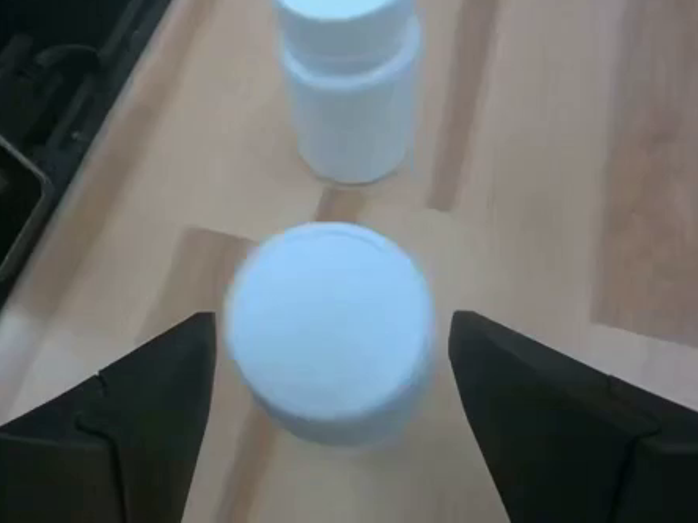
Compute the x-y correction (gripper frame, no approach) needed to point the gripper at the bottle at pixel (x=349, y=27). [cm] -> Right: 0.5 cm, then up: 6.1 cm.
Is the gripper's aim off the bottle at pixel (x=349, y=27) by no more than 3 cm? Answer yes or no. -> No.
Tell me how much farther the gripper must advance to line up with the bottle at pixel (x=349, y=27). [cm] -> 3.4 cm.
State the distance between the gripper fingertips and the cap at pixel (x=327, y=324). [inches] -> approx 1.0 in
